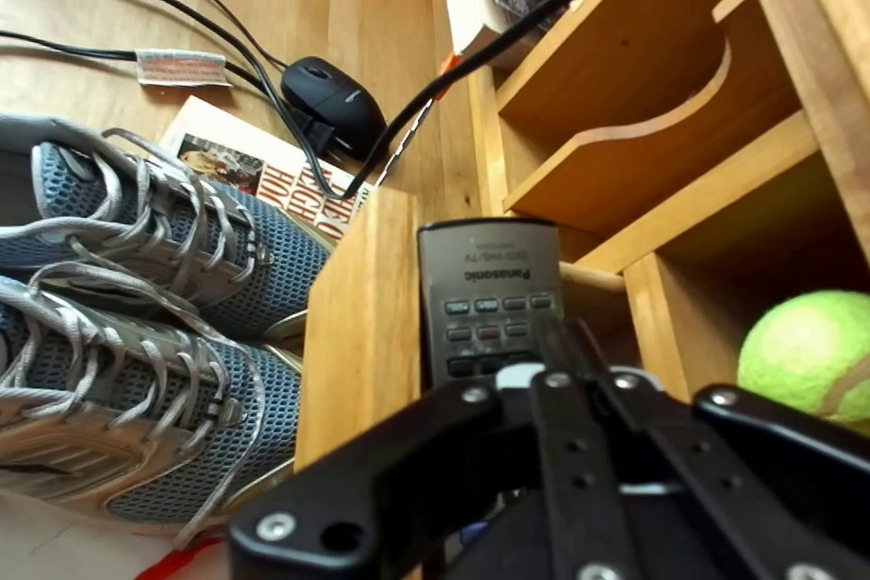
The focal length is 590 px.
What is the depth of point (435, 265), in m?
0.173
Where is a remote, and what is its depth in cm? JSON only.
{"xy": [490, 278], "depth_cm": 17.2}
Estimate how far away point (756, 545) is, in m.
0.073
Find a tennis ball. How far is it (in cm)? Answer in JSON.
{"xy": [819, 358], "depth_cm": 18.9}
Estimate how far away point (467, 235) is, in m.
0.174
